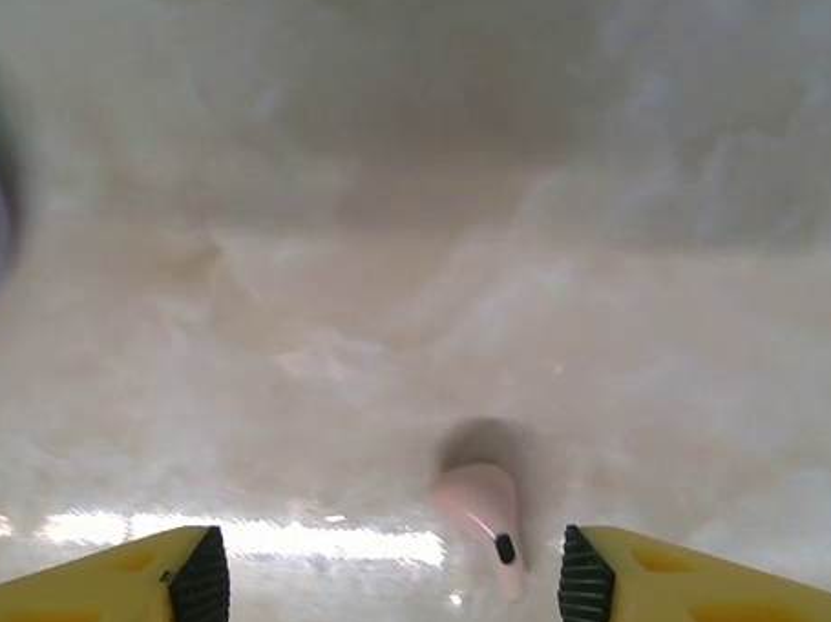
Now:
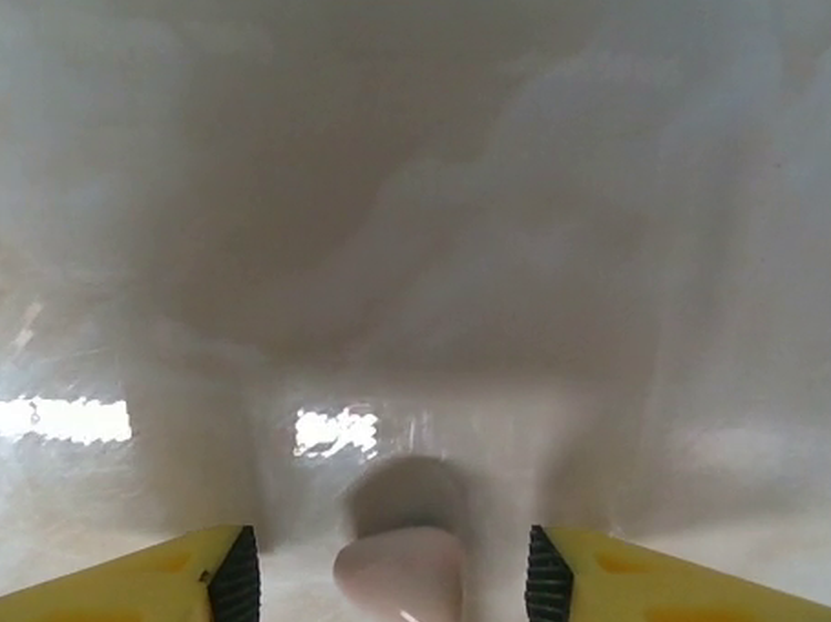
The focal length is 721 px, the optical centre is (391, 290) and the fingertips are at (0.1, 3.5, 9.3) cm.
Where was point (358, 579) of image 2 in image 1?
[439, 496]
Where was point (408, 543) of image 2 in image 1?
[476, 473]
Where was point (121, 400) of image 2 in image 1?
[291, 383]
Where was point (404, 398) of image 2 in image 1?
[473, 375]
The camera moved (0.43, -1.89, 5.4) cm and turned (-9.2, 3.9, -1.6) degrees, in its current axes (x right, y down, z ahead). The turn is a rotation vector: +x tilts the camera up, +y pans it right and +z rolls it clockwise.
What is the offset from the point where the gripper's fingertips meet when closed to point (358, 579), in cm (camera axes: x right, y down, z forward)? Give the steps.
Match in image 1: (439, 496)
Lens distortion: small
With the camera's turn undone = (439, 496) rotated by (9.2, -3.9, 1.6) degrees = (385, 376)
Disparity in y = 376 - 579 = -203 px
Pixels from centre = 376 - 290 = 86 px
Depth = (focal length * move down - pixels from centre * move ahead) / disparity = (721 * (-1.89) - 86 * 5.4) / (-203) = (-1362.69 - 464.4) / (-203) = -1827.09 / (-203) = 9.0 cm
Right of the camera = (x - centre x) * depth / focal length = (358 - 391) * 9.0 / 721 = -0.4 cm
Down from the camera = (y - centre y) * depth / focal length = (579 - 290) * 9.0 / 721 = 3.6 cm
Offset = (right, down, depth) - fingertips = (-0.4, 3.6, 9.0) - (0.1, 3.5, 9.3) = (-0.5, 0.1, -0.3) cm
Between the fingers? yes
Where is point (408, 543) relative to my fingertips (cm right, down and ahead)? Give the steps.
Match in image 1: (476, 473)
Lens distortion: small
With the camera's turn undone = (476, 473) rotated by (9.2, -3.9, 1.6) degrees = (421, 354)
Disparity in y = 354 - 543 = -189 px
Pixels from centre = 354 - 290 = 64 px
Depth = (focal length * move down - pixels from centre * move ahead) / disparity = (721 * (-1.89) - 64 * 5.4) / (-189) = (-1362.69 - 345.6) / (-189) = -1708.29 / (-189) = 9.0 cm
Right of the camera = (x - centre x) * depth / focal length = (408 - 391) * 9.0 / 721 = 0.2 cm
Down from the camera = (y - centre y) * depth / focal length = (543 - 290) * 9.0 / 721 = 3.2 cm
Offset = (right, down, depth) - fingertips = (0.2, 3.2, 9.0) - (0.1, 3.5, 9.3) = (0.1, -0.3, -0.3) cm
Between the fingers? yes
